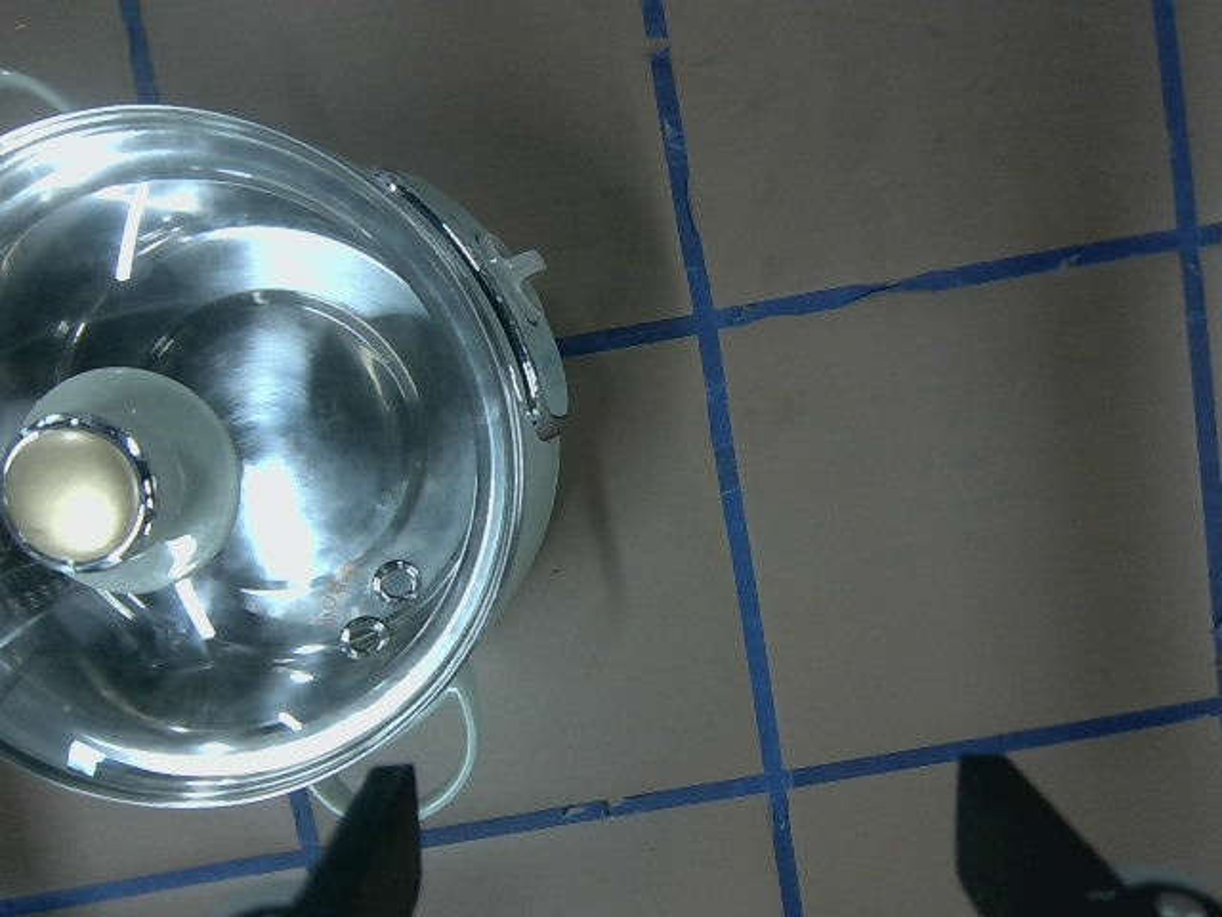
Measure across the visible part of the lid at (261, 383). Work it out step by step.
Real size ≈ 23.2 cm
Edges: (261, 127), (261, 795)
Size in pixels = 795 - 127 = 668 px
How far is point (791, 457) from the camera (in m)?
0.44
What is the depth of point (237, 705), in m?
0.34
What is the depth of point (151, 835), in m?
0.46
